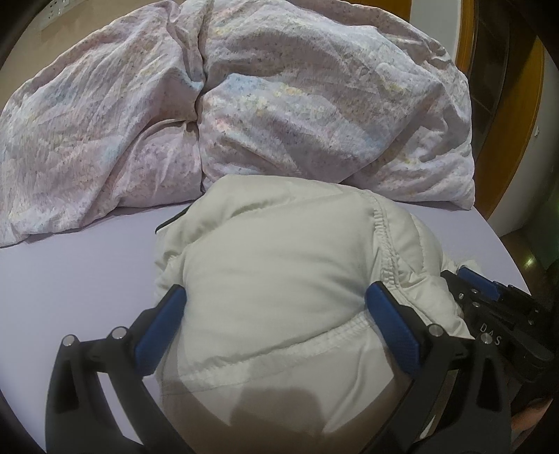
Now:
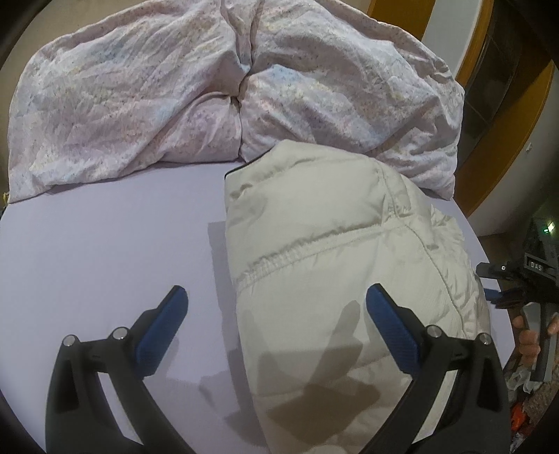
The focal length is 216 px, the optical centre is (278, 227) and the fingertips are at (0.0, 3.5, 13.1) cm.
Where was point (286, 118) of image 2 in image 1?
[248, 138]
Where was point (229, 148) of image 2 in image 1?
[188, 185]
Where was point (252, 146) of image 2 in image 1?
[213, 179]
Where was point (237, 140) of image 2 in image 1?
[195, 174]
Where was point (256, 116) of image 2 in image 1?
[212, 141]
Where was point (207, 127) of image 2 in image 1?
[157, 164]
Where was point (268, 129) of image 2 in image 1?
[229, 156]
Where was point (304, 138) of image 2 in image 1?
[277, 160]
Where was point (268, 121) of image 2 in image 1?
[227, 145]
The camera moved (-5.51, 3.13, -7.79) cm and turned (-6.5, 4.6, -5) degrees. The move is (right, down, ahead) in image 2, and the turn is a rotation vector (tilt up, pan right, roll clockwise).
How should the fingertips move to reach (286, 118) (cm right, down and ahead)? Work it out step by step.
In image 1: (248, 138)
Lens distortion: small
Without the rotation = (248, 138) rotated by (6.5, -4.6, 5) degrees = (237, 103)
Parallax in x = 237 - 286 = -49 px
Pixels from centre = 237 - 278 = -41 px
Depth = (focal length * move right - pixels from centre * move ahead) / parallax = (216 * (-5.51) - (-41) * (-7.79)) / (-49) = (-1190.16 - 319.39) / (-49) = -1509.55 / (-49) = 30.8 cm
Right of the camera ~ 1.2 cm
Down from the camera ~ -17.2 cm
From the fingertips = (right, down, depth) - fingertips = (1.2, -17.2, 30.8) - (0.0, 3.5, 13.1) = (1.2, -20.7, 17.7) cm
Between the fingers? no
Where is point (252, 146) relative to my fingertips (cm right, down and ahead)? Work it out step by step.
In image 1: (213, 179)
Lens distortion: small
Without the rotation = (213, 179) rotated by (6.5, -4.6, 5) degrees = (197, 144)
Parallax in x = 197 - 252 = -55 px
Pixels from centre = 197 - 278 = -81 px
Depth = (focal length * move right - pixels from centre * move ahead) / parallax = (216 * (-5.51) - (-81) * (-7.79)) / (-55) = (-1190.16 - 630.99) / (-55) = -1821.15 / (-55) = 33.1 cm
Right of the camera ~ -4.3 cm
Down from the camera ~ -13.3 cm
From the fingertips = (right, down, depth) - fingertips = (-4.3, -13.3, 33.1) - (0.0, 3.5, 13.1) = (-4.3, -16.8, 20.0) cm
Between the fingers? no
